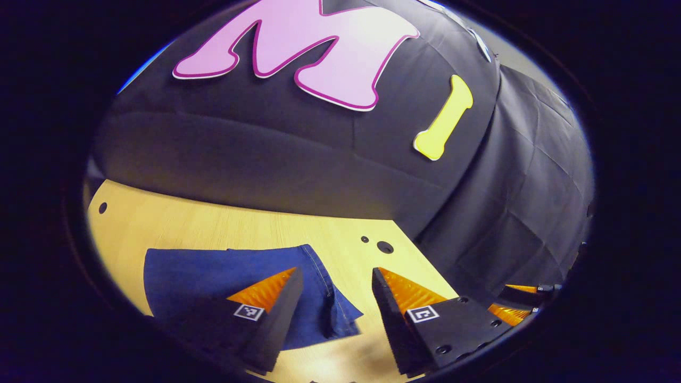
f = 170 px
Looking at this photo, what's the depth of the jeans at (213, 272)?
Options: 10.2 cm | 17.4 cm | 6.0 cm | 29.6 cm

17.4 cm

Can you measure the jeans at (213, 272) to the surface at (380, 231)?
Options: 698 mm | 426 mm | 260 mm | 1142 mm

426 mm

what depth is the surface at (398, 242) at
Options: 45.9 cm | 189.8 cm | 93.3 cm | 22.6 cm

45.9 cm

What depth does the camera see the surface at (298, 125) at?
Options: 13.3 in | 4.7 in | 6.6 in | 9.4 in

9.4 in

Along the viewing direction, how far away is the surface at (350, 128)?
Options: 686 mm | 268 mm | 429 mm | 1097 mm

268 mm

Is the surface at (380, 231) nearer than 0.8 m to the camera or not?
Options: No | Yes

Yes

